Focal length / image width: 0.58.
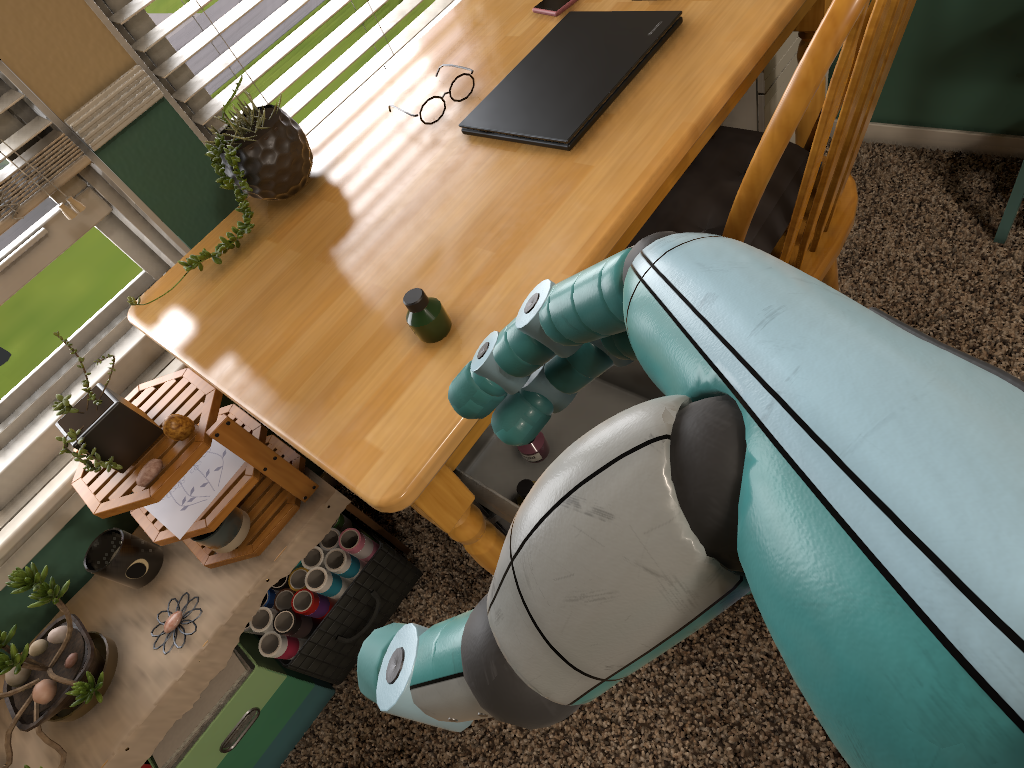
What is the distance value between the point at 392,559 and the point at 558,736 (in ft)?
1.55

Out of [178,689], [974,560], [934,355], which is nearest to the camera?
[974,560]

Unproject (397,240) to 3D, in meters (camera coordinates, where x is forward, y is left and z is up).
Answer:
(0.874, 0.165, 0.206)

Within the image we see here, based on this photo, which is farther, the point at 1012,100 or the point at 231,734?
the point at 1012,100

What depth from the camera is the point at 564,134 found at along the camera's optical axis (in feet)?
2.80

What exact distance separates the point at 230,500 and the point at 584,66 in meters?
0.90

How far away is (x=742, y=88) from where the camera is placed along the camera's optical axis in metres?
0.94

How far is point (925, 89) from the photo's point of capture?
4.996 ft

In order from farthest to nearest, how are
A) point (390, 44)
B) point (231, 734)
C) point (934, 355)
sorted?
point (390, 44)
point (231, 734)
point (934, 355)

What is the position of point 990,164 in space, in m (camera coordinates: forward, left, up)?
(1.523, -1.199, 0.550)

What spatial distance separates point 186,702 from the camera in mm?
1030

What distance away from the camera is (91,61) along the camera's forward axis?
951 millimetres

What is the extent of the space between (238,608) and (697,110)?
1073 millimetres

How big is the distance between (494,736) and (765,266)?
1262 mm

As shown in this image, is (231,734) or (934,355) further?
(231,734)

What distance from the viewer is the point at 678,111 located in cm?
82.7

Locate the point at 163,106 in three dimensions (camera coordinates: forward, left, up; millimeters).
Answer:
(1044, 599, 477)

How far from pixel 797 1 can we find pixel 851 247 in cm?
79.1

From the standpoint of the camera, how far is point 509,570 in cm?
10.4

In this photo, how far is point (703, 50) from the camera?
89.0 centimetres

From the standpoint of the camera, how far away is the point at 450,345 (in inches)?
28.19

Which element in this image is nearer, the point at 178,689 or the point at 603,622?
the point at 603,622
